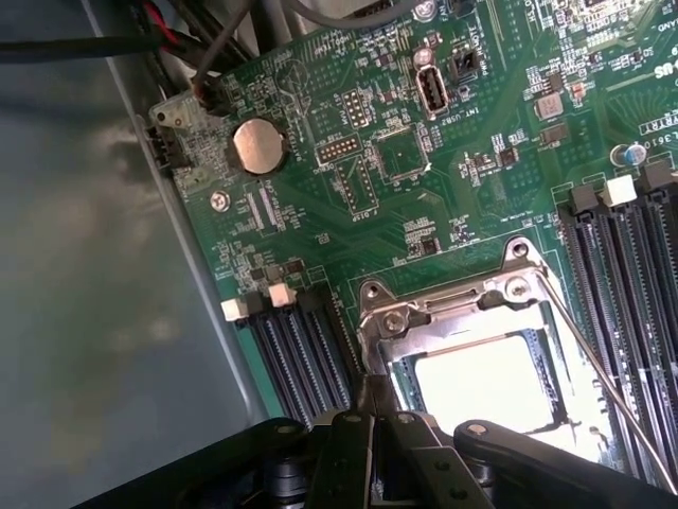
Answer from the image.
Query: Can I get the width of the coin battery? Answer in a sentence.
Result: A gripper closing on the coin battery needs an opening of about 0.7 inches.
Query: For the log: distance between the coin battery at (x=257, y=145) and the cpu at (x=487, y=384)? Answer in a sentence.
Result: The estimated distance from the cpu to the coin battery is 4.9 inches.
